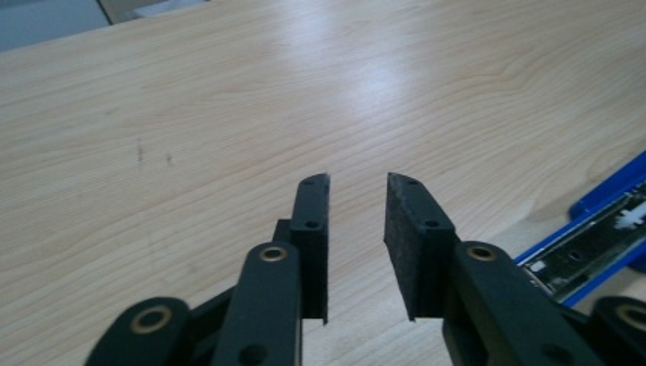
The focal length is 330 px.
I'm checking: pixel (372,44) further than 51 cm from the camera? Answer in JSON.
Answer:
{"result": false}
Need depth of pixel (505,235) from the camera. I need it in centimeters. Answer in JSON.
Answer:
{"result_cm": 18.9}
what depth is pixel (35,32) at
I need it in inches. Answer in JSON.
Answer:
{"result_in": 41.4}
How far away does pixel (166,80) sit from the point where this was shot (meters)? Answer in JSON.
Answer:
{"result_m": 0.327}
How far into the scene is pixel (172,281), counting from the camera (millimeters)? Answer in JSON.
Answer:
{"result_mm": 185}
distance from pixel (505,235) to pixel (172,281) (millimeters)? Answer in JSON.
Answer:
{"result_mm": 190}
